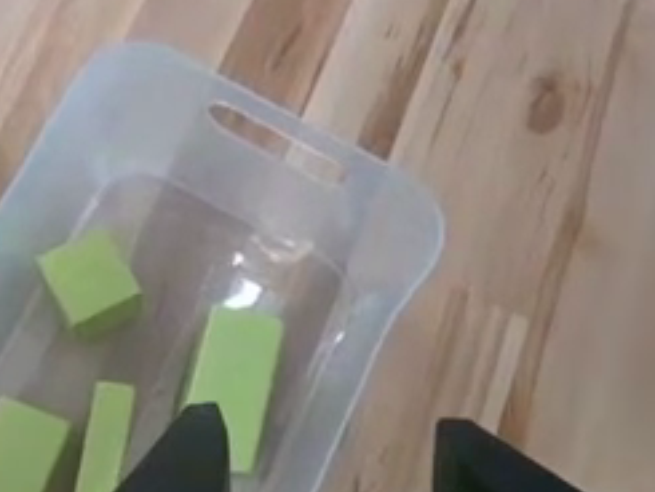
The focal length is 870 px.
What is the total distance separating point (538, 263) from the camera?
1.353 feet

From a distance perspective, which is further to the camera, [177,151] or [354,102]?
[354,102]

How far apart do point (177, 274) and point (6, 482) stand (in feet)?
0.361

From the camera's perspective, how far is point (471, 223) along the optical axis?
411mm

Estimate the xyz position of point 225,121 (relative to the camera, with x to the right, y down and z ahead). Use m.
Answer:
(-0.046, -0.055, 0.396)

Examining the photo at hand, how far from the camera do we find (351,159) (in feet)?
1.045

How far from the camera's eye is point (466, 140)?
42.5cm

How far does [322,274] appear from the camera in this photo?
38.4 cm

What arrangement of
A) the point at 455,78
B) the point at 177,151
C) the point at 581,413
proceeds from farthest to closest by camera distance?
the point at 455,78
the point at 581,413
the point at 177,151

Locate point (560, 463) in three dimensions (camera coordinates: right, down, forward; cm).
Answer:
(10.4, 9.8, 38.3)

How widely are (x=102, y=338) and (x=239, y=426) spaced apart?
0.243ft

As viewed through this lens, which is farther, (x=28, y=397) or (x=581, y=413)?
(x=581, y=413)

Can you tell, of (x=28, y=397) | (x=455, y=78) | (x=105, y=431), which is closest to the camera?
(x=105, y=431)

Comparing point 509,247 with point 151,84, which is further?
point 509,247

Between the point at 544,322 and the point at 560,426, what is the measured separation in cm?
4.8

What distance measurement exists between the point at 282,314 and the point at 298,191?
5.4 centimetres

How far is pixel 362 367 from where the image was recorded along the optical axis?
0.360m

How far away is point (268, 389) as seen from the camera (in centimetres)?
32.7

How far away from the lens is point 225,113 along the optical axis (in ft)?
1.301

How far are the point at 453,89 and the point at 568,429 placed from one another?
17.1 centimetres

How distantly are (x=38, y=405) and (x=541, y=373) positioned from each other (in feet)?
0.722

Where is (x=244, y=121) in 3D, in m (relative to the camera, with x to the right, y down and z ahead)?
(-0.038, -0.056, 0.398)

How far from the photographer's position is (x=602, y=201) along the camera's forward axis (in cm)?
43.2
